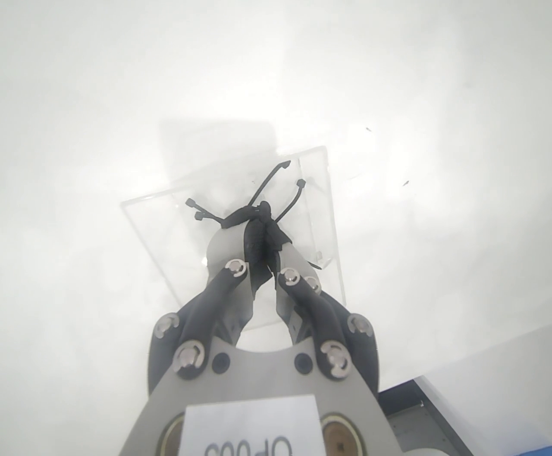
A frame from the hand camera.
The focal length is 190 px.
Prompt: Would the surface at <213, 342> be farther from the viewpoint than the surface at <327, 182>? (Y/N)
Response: N

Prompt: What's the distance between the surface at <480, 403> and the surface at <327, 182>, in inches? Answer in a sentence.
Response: distance from the surface at <480, 403> to the surface at <327, 182> is roughly 20.3 in

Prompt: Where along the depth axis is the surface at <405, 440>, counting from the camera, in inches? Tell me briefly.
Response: The scene depth at the surface at <405, 440> is 17.4 in.

